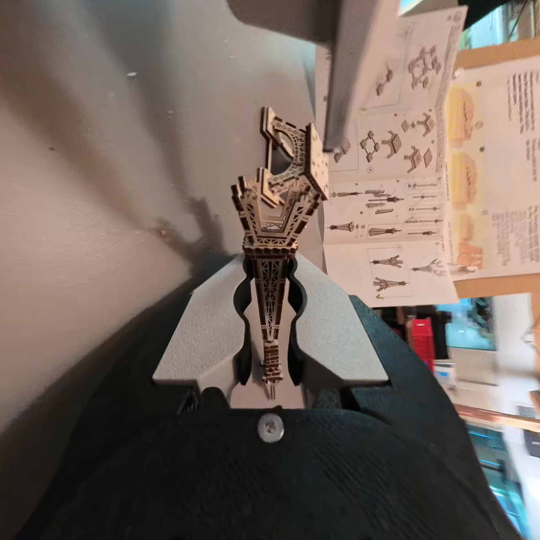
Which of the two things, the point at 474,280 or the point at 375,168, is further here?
the point at 474,280

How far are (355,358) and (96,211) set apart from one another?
0.106 metres

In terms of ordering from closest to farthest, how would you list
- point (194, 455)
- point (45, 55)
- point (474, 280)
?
point (194, 455) < point (45, 55) < point (474, 280)

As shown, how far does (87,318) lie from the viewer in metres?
0.082

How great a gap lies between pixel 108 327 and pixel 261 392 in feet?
0.385

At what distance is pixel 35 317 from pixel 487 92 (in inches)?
19.93

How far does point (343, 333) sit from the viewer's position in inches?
3.02

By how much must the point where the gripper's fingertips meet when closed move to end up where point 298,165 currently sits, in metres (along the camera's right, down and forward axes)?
(0.024, -0.072, 0.035)

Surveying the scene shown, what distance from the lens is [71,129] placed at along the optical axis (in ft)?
0.269

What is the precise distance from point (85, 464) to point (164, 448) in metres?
0.017

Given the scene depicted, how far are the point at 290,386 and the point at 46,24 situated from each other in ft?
0.802

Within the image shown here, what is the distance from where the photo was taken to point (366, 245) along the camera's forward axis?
0.302 m

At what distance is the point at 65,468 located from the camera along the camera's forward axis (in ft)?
0.154

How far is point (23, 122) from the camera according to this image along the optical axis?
0.235ft

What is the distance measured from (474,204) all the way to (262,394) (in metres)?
0.378

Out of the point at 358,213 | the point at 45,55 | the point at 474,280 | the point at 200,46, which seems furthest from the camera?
the point at 474,280

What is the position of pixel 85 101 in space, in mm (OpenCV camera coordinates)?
(-70, -64, 86)

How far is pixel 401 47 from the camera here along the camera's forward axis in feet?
0.875

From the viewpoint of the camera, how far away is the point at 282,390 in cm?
18.9

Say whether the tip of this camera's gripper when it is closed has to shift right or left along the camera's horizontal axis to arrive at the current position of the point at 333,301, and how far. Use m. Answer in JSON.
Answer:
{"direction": "right", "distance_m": 0.025}

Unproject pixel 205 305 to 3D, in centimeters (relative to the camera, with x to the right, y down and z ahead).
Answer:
(-2.5, 1.4, 8.7)

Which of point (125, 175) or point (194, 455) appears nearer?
point (194, 455)

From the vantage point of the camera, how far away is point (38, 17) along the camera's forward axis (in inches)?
2.99

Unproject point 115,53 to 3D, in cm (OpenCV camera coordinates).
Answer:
(-6.6, -9.2, 9.6)

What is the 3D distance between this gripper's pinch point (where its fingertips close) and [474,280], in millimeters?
342

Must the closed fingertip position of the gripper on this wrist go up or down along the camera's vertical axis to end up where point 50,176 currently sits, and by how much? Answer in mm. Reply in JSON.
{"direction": "up", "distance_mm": 17}

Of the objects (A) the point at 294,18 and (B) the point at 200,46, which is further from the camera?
(B) the point at 200,46
